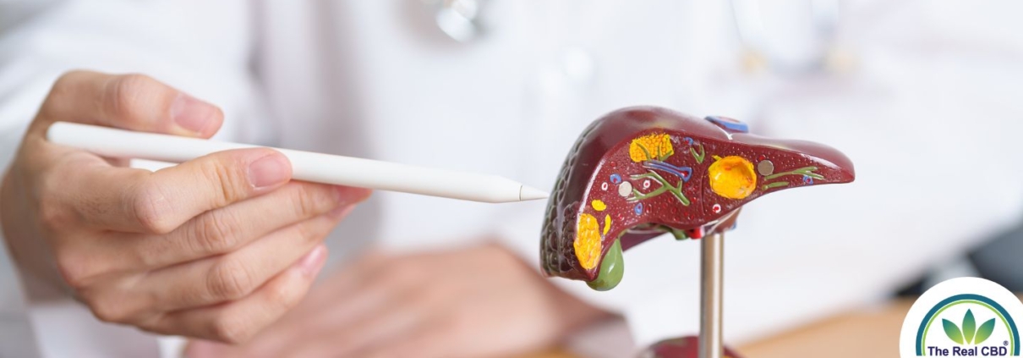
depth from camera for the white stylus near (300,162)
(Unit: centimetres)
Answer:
~41.6cm
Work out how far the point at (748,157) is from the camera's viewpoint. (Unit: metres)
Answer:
~0.359m
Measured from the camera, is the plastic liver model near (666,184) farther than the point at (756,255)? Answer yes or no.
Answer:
no
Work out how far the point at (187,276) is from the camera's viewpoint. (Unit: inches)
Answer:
~18.1in
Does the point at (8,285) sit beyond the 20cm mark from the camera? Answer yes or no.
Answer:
yes
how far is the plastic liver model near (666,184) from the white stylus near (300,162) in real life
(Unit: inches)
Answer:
~5.1in
